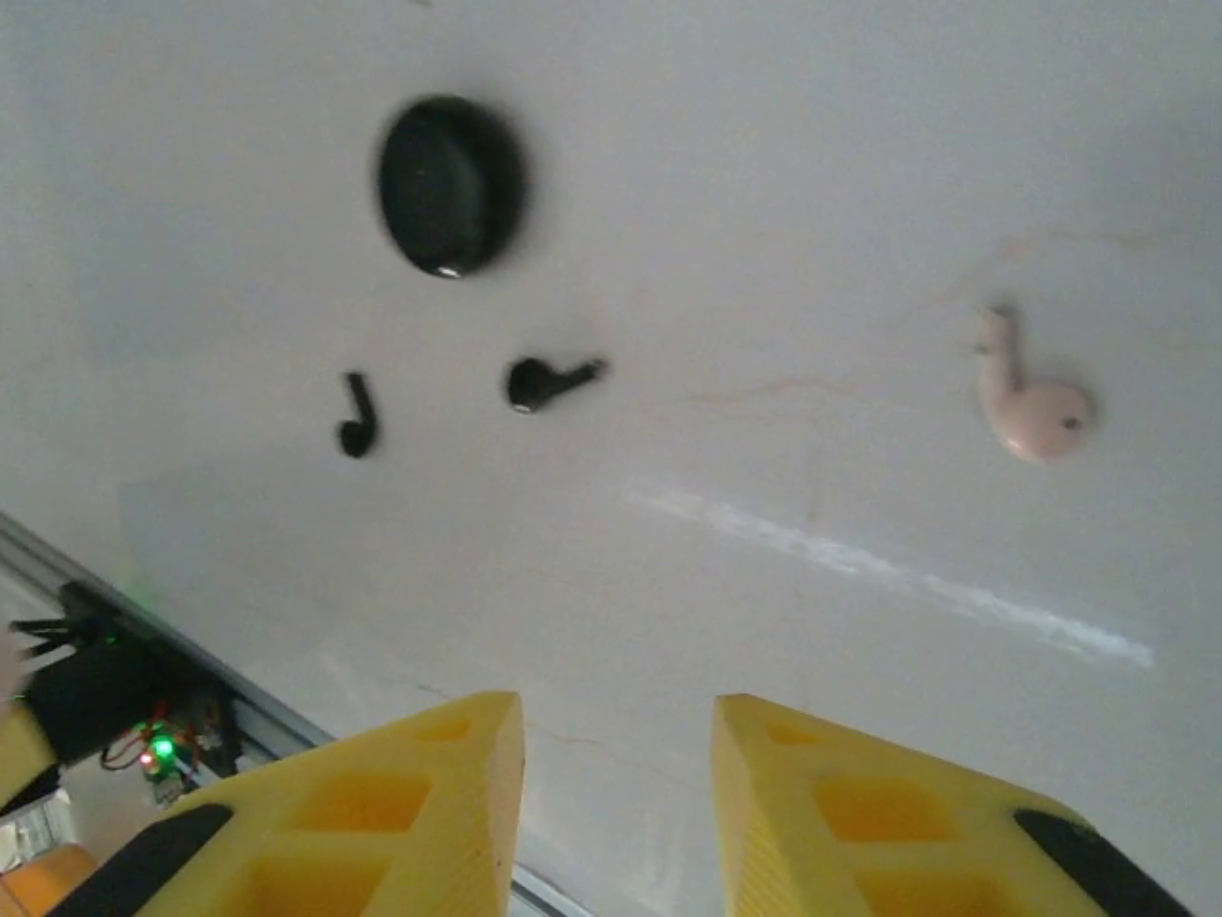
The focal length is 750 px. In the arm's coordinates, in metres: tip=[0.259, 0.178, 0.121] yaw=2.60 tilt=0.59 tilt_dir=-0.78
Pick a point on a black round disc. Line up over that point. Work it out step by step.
Black round disc: at (453, 186)
Spot straight below the gripper: (865, 476)
Error right in the picture ~ -0.112 m
Error up in the picture ~ 0.066 m
Picture right, in the arm's axes = (cos(yaw), sin(yaw)) = (cos(2.60), sin(2.60)) = (-0.857, 0.516)
Picture up, in the arm's axes = (-sin(yaw), cos(yaw)) = (-0.516, -0.857)
Move = error right * picture right + error up * picture up = -0.112 * (-0.857, 0.516) + 0.066 * (-0.516, -0.857) = (0.062, -0.114) m
Goal = tip + move = (0.259, 0.178) + (0.062, -0.114) = (0.321, 0.064) m
Distance to move = sqrt(0.062**2 + (-0.114)**2) = 0.130 m
Lined up already (within 0.02 m)? 0.130 >= 0.02, so no
